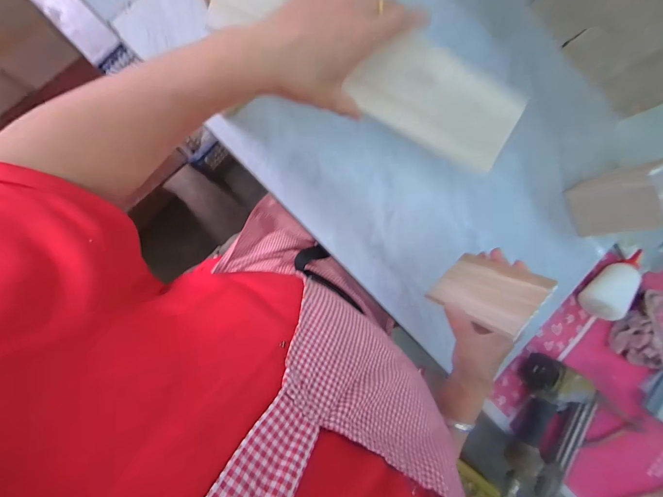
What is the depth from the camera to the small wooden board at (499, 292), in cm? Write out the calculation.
Opposite edges: (444, 273), (537, 311)
Physical size across the line of sight ≈ 11.6 cm
Apparent size = √((537 − 444)² + (311 − 273)²) = 100 px
Focal length ≈ 300 px
Distance from the camera = focal length × physical size / apparent size = 300 × 11.6 / 100 = 34.8 cm
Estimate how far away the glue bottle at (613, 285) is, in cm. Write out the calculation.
Opposite edges: (583, 309), (642, 251)
Physical size across the line of sight ≈ 14.5 cm
Apparent size = √((642 − 583)² + (309 − 251)²) = 83 px
Distance from the camera = focal length × physical size / apparent size = 300 × 14.5 / 83 = 52.4 cm
